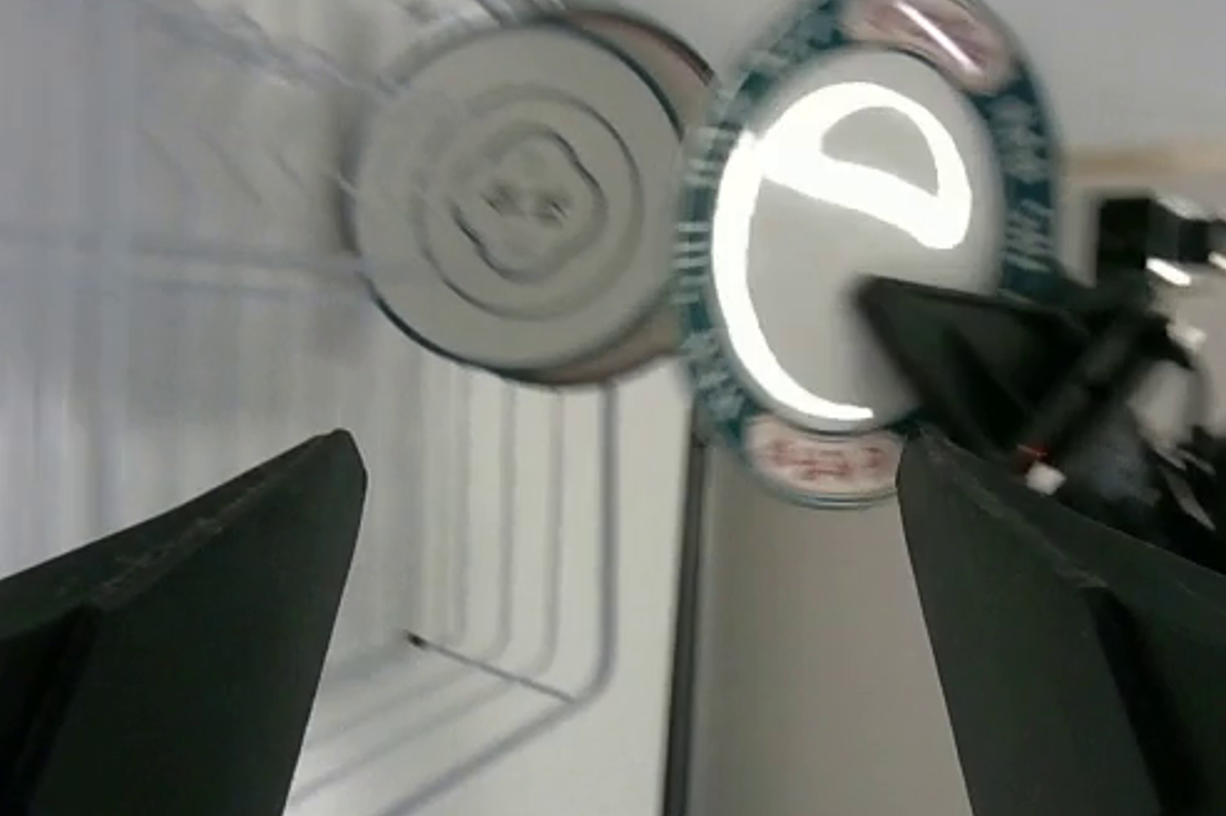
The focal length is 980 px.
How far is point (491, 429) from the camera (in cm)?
63.3
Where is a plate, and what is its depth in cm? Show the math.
Position in the image: (876, 140)
Endpoints: (709, 417), (1005, 27)
Span in pixels = √((1005 − 709)² + (417 − 27)²) = 490 px
Actual span ≈ 17.2 cm
Depth = focal length × actual span / span in pixels = 980 × 17.2 / 490 = 34.4 cm
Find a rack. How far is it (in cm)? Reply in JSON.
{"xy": [138, 23], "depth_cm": 40.3}
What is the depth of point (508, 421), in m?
0.65
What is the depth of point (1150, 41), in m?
0.74
